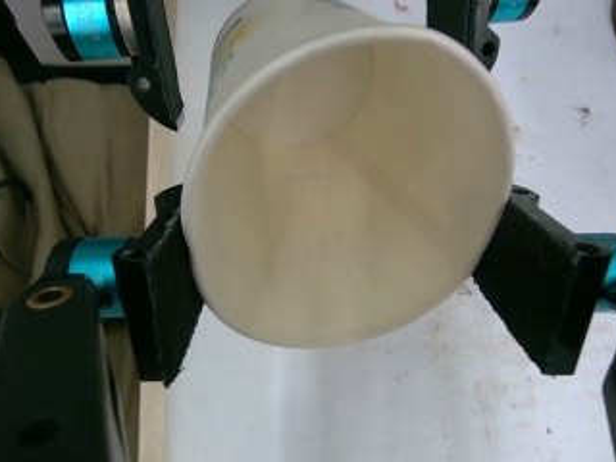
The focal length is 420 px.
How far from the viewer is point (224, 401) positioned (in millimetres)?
213

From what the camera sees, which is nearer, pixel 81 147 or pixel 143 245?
pixel 143 245

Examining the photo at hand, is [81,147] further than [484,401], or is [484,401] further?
[81,147]

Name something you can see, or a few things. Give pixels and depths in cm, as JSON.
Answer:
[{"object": "cup", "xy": [343, 203], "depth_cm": 11.9}]

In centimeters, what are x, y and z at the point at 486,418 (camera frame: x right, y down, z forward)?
(9.3, 9.8, 21.7)

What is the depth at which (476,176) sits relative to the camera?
0.287 feet

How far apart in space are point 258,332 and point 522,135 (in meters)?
0.235

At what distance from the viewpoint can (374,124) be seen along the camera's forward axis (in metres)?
0.118

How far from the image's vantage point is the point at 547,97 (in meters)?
0.267

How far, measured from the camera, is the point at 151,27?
93mm

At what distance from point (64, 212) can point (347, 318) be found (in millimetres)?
313

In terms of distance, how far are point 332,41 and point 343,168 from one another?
0.213 ft

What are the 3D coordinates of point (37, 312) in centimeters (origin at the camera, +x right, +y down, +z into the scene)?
(-4.0, 1.2, 6.2)

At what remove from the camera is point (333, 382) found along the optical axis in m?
0.218

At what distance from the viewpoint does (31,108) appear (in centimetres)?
34.7

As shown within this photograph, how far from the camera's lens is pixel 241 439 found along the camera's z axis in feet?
0.685

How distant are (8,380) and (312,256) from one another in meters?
0.069
